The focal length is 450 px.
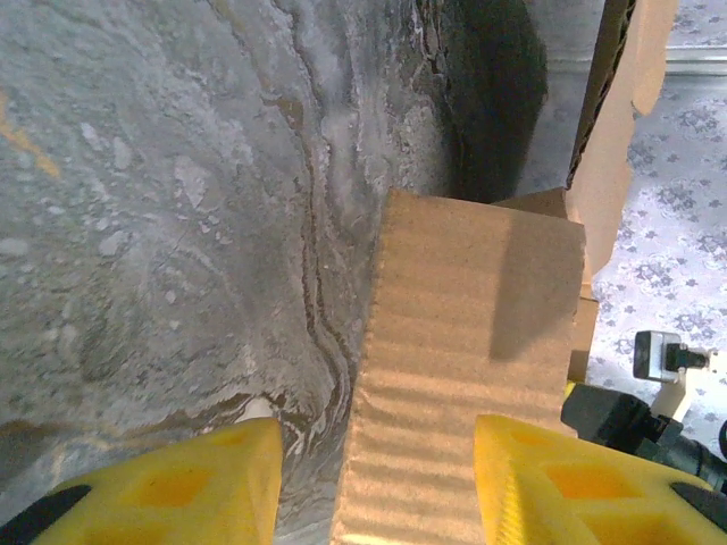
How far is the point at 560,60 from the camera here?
30.9 cm

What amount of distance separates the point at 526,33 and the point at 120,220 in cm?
23.8

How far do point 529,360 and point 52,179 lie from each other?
0.445ft

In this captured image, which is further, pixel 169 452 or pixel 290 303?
pixel 290 303

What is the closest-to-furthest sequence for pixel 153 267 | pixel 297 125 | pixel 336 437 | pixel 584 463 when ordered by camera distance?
pixel 584 463 → pixel 153 267 → pixel 297 125 → pixel 336 437

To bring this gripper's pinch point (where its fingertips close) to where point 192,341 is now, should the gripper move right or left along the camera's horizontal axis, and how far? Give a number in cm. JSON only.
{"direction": "left", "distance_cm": 4.4}

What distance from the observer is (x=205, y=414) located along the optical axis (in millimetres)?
116

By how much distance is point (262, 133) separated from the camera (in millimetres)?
109

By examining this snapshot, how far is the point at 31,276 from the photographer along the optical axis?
75 millimetres

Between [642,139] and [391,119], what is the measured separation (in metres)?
0.68

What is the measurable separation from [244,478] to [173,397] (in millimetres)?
45

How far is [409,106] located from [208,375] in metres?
0.11

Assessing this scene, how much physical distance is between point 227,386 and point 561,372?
0.346 ft

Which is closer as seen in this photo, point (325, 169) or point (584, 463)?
point (584, 463)

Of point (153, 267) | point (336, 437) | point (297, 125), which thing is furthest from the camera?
point (336, 437)

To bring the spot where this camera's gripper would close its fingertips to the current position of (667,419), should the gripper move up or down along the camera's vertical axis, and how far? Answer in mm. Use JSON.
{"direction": "down", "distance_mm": 76}

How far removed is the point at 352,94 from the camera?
13.3 centimetres

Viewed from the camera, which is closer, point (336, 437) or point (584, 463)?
point (584, 463)

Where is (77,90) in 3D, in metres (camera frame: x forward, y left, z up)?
(0.074, 0.049, 0.031)

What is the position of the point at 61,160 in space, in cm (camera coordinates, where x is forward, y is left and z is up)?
(7.4, 5.2, 1.9)

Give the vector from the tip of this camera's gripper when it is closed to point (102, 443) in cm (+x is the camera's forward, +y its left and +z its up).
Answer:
(0.0, 5.8, -0.1)

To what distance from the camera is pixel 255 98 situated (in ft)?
0.34

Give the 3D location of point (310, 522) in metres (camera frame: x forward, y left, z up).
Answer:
(0.175, 0.023, -0.099)

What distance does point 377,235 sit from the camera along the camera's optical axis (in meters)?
0.17

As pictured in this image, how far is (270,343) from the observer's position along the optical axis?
0.13 m

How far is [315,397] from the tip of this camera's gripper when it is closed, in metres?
0.07

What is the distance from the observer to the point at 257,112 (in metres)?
0.11
